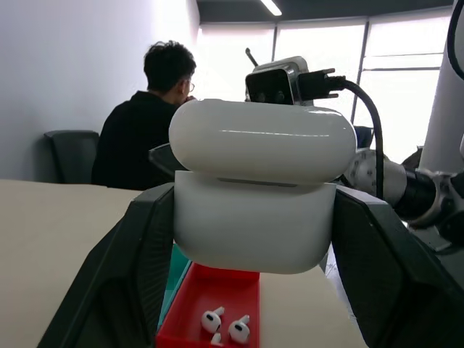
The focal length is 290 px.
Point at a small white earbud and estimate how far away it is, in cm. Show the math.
Location: (210, 318)
Edges: (201, 316), (220, 321)
Size in the image = √((220 − 201)² + (321 − 316)²) = 20 px
Real size ≈ 2.0 cm
Depth = focal length × real size ÷ size in the image = 290 × 2.0 ÷ 20 = 29.0 cm
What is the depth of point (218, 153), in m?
0.08
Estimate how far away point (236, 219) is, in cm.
8.7
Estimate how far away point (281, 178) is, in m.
0.08
